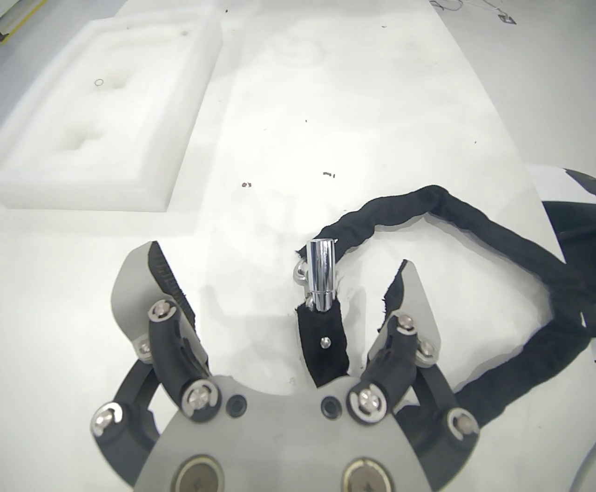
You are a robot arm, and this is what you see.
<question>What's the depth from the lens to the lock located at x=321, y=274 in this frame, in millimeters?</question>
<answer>141 millimeters</answer>
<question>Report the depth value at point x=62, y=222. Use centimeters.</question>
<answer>20.2 centimeters</answer>
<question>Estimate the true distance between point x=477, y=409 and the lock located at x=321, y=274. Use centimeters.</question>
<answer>12.8 centimeters</answer>
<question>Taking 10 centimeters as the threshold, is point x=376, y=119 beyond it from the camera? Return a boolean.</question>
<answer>true</answer>
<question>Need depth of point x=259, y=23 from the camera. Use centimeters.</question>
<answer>33.1 centimeters</answer>
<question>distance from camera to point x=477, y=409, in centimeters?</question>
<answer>12.6 centimeters</answer>
